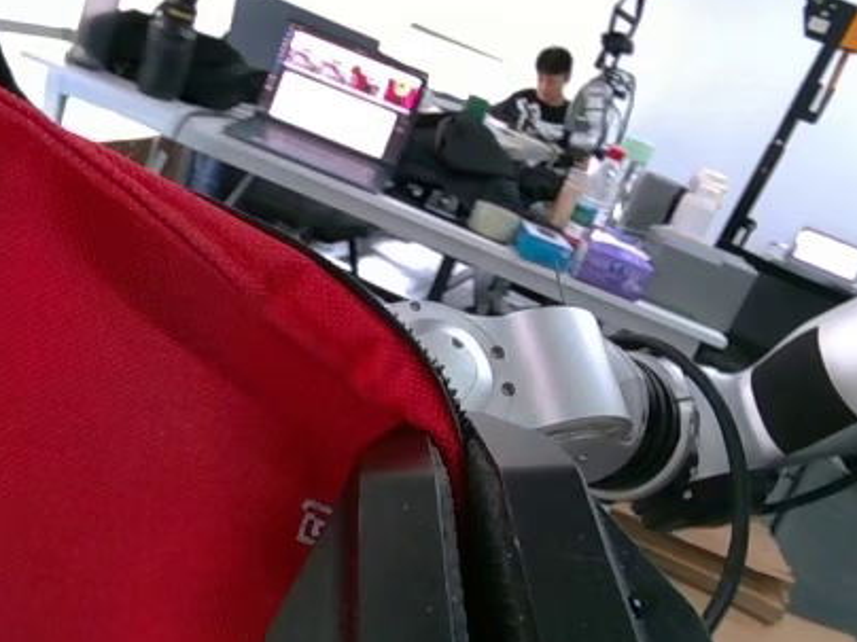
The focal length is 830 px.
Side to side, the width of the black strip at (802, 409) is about 32 millimetres.
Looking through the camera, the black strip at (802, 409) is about 372 millimetres away.
